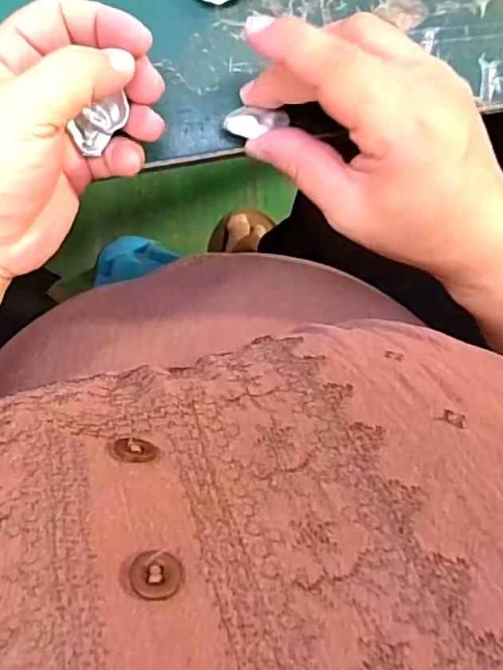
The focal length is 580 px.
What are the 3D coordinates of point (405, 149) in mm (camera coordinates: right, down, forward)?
(53, -65, 208)

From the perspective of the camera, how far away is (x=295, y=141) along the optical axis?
0.245m

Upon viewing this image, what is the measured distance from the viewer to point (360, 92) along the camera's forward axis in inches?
7.98

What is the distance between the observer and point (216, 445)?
17.6 centimetres

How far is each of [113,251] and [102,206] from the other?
8.0 centimetres

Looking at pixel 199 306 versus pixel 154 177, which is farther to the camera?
pixel 154 177

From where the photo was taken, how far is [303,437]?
176 millimetres

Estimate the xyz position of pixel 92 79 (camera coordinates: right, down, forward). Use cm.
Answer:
(-5.6, -9.1, 19.5)

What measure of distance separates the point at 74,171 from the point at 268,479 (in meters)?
0.154

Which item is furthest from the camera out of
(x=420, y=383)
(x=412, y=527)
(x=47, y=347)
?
(x=47, y=347)

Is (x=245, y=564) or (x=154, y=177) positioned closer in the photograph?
(x=245, y=564)

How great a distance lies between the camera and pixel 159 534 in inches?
6.07

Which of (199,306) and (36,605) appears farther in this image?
(199,306)

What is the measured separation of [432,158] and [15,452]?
0.555 ft

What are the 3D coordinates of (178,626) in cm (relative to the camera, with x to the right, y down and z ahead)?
(-1.8, 6.7, 13.9)

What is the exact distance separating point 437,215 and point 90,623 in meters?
0.177

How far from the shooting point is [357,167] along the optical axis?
24.1cm

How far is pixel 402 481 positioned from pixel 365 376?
40mm

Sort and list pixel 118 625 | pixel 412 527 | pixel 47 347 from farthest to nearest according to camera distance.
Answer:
pixel 47 347 > pixel 412 527 > pixel 118 625

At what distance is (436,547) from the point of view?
0.155m

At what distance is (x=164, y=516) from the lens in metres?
0.157

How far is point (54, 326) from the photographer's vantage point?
0.309m

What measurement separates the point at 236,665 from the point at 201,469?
50mm
